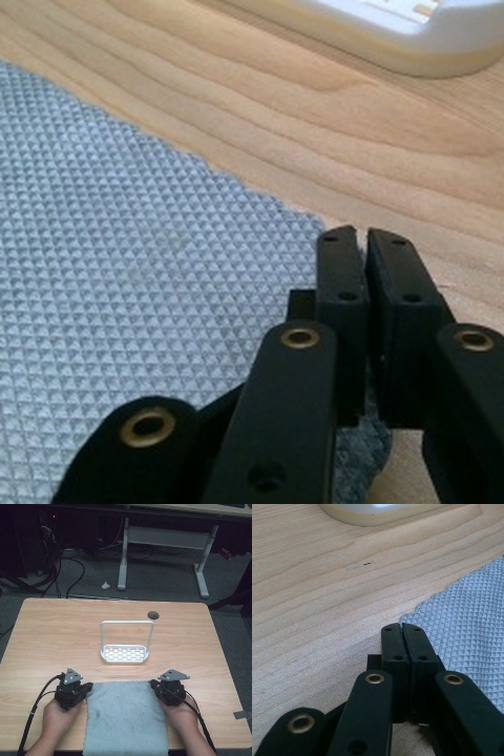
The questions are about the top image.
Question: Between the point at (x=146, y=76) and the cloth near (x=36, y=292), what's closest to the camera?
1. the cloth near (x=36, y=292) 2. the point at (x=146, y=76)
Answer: 1. the cloth near (x=36, y=292)

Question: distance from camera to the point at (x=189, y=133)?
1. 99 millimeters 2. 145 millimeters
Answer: 2. 145 millimeters

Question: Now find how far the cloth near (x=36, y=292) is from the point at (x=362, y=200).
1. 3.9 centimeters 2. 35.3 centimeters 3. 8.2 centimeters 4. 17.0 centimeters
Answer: 3. 8.2 centimeters

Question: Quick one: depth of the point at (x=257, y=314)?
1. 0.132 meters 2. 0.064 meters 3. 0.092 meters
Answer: 3. 0.092 meters

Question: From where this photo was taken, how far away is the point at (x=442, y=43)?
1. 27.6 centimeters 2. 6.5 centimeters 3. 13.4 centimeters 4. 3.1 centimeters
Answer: 3. 13.4 centimeters

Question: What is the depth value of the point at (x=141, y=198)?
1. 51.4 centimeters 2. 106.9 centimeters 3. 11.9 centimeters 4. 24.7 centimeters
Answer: 3. 11.9 centimeters

